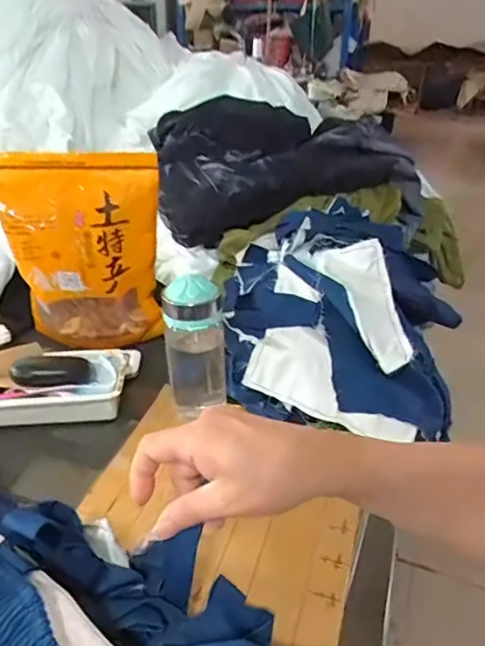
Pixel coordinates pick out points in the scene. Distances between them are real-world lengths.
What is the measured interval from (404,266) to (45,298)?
0.518 m

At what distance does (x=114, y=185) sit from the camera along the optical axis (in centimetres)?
59.6

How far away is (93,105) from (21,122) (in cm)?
15.9

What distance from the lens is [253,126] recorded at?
953 millimetres

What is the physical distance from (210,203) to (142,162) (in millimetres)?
284

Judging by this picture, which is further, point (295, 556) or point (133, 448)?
point (133, 448)

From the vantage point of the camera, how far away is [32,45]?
3.199ft

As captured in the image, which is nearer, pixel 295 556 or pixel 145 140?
pixel 295 556

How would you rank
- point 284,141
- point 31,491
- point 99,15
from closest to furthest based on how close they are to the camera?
1. point 31,491
2. point 284,141
3. point 99,15

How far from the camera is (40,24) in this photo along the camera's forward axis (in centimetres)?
99.6

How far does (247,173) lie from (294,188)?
9.2 cm

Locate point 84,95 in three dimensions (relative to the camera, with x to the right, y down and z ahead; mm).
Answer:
(-324, -465, 1025)

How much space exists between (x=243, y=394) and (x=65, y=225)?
0.987 feet

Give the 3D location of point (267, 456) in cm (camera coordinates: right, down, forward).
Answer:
(1.5, 8.3, 31.0)

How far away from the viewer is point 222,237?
879mm

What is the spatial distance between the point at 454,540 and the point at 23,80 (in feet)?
3.406

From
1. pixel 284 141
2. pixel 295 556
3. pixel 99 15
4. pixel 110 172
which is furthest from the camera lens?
pixel 99 15

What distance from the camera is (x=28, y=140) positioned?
37.41 inches

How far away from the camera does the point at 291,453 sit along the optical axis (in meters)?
0.308

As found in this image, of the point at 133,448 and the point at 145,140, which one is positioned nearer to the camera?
the point at 133,448

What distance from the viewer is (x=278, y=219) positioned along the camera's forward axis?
0.830 metres

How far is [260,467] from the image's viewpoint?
1.015ft

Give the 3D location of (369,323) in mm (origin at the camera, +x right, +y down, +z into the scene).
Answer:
(152, 1, 599)
